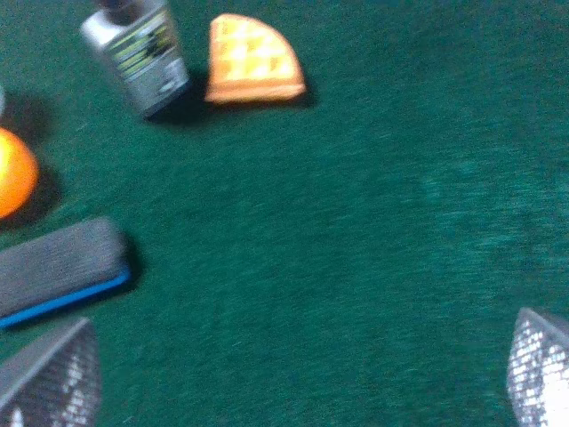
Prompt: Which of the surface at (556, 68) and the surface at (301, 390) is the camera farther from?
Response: surface at (556, 68)

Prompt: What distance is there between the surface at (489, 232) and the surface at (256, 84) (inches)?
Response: 9.4

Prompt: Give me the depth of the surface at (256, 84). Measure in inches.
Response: 19.2

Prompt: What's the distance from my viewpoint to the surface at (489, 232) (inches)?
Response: 17.3

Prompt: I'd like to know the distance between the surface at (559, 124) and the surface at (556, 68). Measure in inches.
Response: 2.5

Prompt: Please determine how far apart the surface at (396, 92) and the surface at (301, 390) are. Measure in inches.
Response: 11.1

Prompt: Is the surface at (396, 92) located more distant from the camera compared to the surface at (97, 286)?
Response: Yep

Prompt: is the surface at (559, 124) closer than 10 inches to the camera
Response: Nope

